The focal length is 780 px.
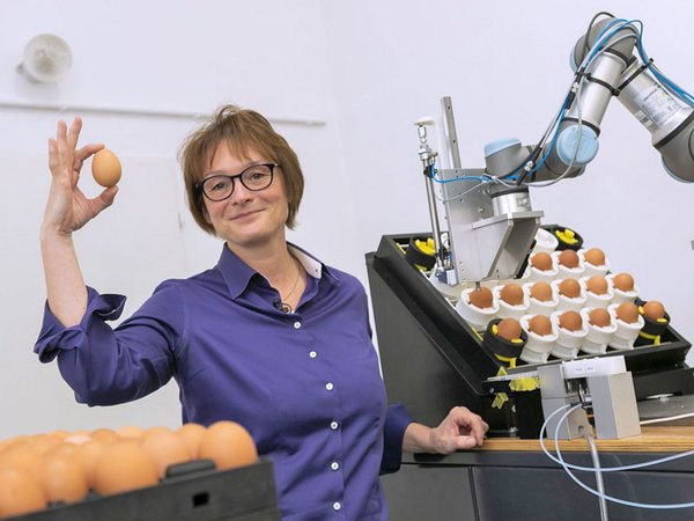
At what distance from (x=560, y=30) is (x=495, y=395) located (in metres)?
1.36

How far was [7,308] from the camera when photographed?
2.71 meters

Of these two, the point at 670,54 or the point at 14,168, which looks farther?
the point at 14,168

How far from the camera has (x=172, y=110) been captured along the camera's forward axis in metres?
3.18

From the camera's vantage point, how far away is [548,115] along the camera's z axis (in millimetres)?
2385

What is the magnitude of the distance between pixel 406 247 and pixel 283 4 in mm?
2222

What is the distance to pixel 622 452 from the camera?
3.73ft

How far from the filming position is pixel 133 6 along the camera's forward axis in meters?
3.18

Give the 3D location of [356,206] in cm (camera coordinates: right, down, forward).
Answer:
(5, -25, 357)

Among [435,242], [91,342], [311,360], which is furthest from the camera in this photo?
[435,242]

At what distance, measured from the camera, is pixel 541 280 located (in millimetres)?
1719

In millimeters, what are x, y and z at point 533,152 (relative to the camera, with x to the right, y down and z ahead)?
(321, -186, 1335)

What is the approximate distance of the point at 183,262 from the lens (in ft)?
10.1

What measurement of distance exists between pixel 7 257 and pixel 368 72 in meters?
1.64

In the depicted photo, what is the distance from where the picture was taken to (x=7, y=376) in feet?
8.71

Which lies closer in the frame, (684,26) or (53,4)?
(684,26)

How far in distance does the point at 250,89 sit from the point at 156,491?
3.07m

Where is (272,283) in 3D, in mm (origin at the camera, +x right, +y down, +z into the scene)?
(-131, 40, 1369)

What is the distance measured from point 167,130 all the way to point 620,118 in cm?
180

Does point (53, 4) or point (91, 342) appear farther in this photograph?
point (53, 4)

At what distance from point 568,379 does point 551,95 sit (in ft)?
4.41

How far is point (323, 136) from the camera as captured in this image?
11.8 ft

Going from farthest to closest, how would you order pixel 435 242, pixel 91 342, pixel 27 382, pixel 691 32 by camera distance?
1. pixel 27 382
2. pixel 691 32
3. pixel 435 242
4. pixel 91 342
